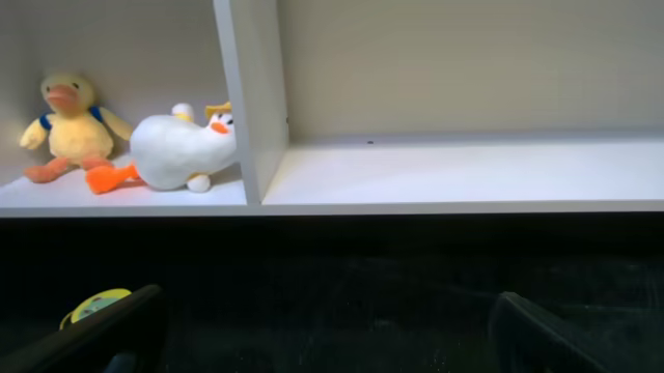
Were the photo reflected across its vertical midline, where would the white plush duck at (183, 150) end up, left or right?
Options: left | right
right
Moving leftward in the image from the white plush duck at (183, 150), is the gripper heading away from or toward the yellow plush duck at (79, 138)?
Options: away from | toward
toward
If this photo were printed mirror-reversed across a two-page spread, which page would the yellow plush duck at (79, 138) be on, left or right?
Options: left | right
right
